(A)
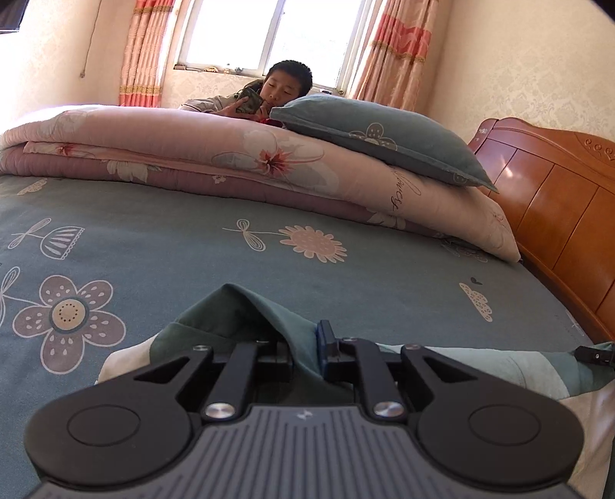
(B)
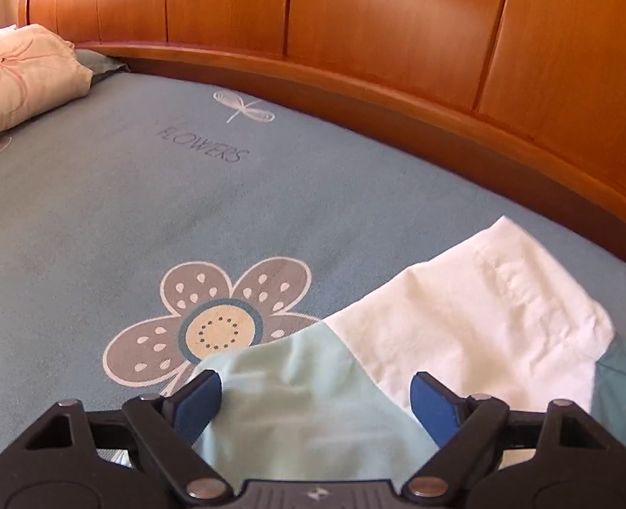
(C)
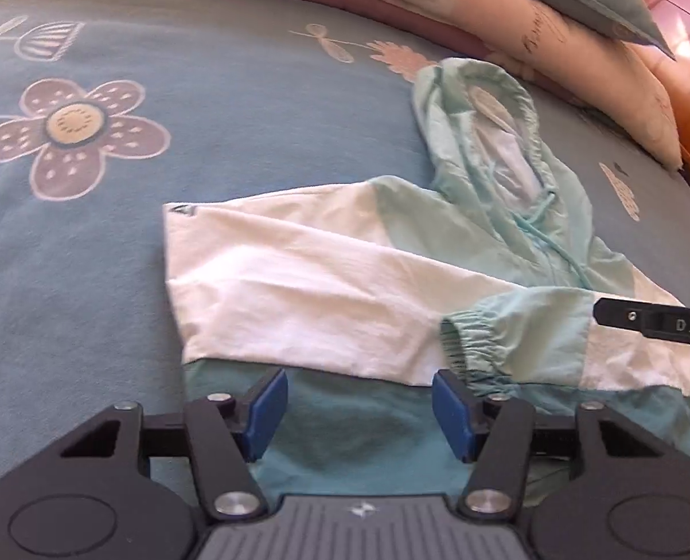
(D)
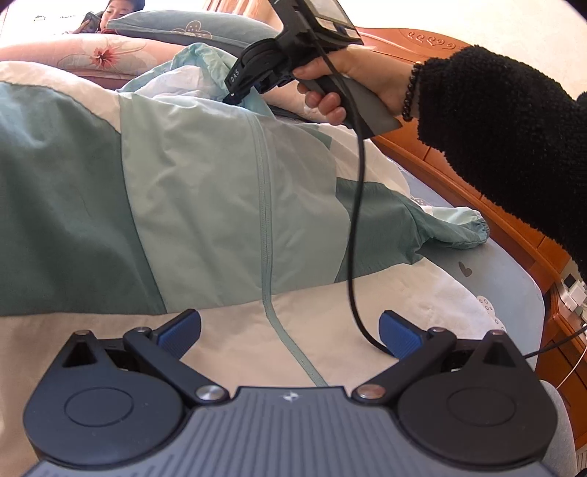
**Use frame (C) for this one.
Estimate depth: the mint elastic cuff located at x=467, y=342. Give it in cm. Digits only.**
26.7

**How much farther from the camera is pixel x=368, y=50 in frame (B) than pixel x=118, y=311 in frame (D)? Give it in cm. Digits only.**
27.9

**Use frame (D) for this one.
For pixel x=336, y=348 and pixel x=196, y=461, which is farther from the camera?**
pixel x=336, y=348

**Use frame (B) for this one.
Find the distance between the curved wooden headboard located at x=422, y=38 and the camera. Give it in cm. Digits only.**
38.5

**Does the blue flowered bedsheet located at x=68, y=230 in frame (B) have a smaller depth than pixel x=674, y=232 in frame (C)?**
yes

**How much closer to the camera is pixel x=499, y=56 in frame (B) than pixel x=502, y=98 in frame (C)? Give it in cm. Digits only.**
18.1

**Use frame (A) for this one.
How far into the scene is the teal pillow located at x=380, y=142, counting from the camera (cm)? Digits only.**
75.6

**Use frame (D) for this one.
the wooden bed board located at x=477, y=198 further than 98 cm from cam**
no

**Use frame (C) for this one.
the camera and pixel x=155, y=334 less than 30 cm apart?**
yes

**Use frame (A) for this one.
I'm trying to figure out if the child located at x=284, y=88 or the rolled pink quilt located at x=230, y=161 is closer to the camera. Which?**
rolled pink quilt

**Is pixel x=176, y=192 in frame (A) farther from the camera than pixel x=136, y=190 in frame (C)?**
yes

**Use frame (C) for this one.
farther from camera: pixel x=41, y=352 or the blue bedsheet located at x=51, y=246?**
blue bedsheet located at x=51, y=246

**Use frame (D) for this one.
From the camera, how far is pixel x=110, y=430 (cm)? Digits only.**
3.9

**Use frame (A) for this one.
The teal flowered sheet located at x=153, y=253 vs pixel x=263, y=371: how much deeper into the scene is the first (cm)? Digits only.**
33.0

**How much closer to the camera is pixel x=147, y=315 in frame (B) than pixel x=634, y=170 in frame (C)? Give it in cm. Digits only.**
45.5

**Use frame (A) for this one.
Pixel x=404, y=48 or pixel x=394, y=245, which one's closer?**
pixel x=394, y=245

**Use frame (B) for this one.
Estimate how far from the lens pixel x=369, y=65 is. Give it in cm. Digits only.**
43.5

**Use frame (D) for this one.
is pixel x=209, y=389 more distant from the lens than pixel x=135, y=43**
no

